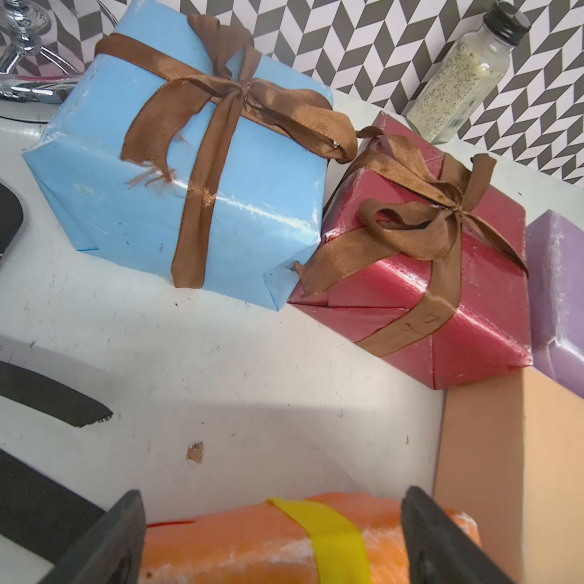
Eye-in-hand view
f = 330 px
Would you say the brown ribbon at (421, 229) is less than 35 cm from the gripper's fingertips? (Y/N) Y.
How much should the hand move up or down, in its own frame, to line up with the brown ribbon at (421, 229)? Up 4.0 cm.
